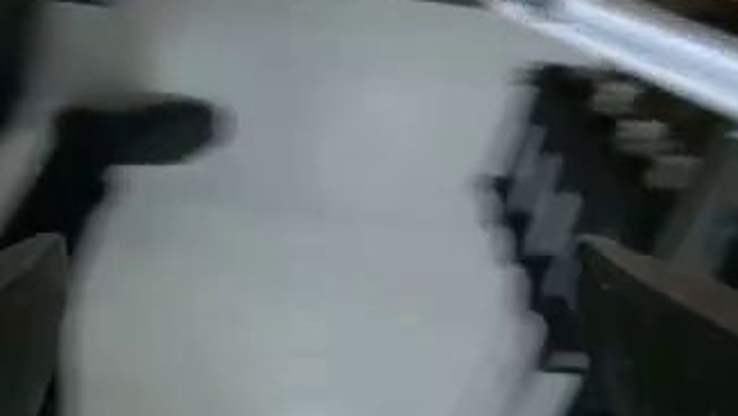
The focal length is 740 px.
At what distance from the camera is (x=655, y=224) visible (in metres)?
0.374

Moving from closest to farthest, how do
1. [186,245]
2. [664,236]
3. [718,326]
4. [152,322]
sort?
1. [718,326]
2. [664,236]
3. [186,245]
4. [152,322]

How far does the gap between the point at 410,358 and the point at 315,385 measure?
0.216 m

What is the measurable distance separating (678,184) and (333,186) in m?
0.996

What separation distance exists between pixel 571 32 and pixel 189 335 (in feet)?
4.462

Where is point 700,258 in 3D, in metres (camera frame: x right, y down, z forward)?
(0.154, 0.023, 0.377)

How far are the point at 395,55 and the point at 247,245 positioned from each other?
46.7 cm

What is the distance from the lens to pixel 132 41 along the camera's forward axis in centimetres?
116.4

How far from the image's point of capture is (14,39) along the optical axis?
3.755 feet

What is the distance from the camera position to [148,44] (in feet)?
3.833

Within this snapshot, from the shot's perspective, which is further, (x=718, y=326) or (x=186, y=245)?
(x=186, y=245)

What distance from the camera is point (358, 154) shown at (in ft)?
4.281

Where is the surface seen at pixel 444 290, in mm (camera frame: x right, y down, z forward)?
(141, 159, 1503)

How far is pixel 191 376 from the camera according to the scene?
160.3 centimetres

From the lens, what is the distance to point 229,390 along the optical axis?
5.356ft

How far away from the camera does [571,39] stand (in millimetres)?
297

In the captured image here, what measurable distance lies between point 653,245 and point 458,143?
93.8 cm

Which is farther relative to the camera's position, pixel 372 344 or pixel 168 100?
pixel 372 344

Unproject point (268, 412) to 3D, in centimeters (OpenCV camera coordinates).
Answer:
(-23.2, 45.9, 168.2)

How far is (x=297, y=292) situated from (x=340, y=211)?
216 millimetres

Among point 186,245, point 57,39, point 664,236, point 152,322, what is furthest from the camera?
point 152,322

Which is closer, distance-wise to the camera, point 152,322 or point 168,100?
point 168,100

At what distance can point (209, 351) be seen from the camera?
1.560 m
